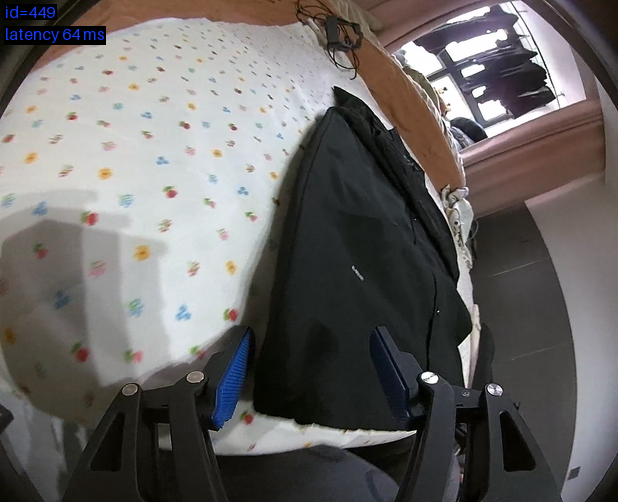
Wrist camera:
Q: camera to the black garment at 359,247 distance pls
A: 7.7 inches
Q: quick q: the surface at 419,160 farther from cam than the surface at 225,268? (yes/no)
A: Yes
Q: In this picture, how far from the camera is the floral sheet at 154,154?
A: 3.7 inches
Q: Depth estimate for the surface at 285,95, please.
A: 8.5 inches
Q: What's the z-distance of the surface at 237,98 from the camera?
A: 6.1 inches
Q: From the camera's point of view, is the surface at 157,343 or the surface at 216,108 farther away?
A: The surface at 216,108
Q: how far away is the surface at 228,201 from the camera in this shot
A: 5.0 inches
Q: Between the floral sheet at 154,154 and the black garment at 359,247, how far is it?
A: 6.4 inches
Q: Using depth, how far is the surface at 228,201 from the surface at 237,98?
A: 4.3 inches
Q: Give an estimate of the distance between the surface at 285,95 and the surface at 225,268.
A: 8.7 inches
